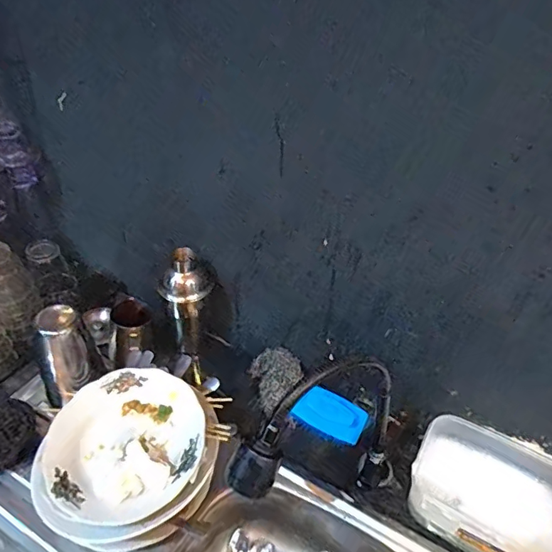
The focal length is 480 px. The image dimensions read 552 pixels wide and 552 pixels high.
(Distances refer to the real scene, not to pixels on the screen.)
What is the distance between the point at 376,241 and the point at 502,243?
0.146 meters

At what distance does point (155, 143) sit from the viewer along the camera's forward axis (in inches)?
32.94

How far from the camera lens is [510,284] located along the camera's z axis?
0.520m

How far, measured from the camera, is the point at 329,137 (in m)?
0.567

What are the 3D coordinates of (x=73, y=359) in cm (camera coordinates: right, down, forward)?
(-28.3, 11.7, 67.1)

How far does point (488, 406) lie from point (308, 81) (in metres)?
0.476

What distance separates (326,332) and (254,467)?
0.295 meters

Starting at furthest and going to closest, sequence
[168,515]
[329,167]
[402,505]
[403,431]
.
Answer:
[403,431] > [402,505] > [329,167] > [168,515]

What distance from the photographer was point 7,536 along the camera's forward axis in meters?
0.592

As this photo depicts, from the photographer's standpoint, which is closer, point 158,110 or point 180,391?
point 180,391

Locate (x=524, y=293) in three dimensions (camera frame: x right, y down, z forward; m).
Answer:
(0.266, 0.019, 0.514)

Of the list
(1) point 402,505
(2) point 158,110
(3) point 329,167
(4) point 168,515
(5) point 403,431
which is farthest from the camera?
(2) point 158,110

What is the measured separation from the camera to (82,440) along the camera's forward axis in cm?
58.4

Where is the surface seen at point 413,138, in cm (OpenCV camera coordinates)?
(14.7, -14.7, 51.4)

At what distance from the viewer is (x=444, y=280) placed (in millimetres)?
569

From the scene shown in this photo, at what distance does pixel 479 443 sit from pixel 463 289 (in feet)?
0.837

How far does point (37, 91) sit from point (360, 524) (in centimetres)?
80.3

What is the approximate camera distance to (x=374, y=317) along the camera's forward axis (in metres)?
0.656

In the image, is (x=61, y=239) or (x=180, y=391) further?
(x=61, y=239)

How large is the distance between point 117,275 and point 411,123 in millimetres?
642

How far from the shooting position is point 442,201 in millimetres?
526

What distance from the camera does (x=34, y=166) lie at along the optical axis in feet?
2.708

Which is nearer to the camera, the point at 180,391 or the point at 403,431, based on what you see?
the point at 180,391
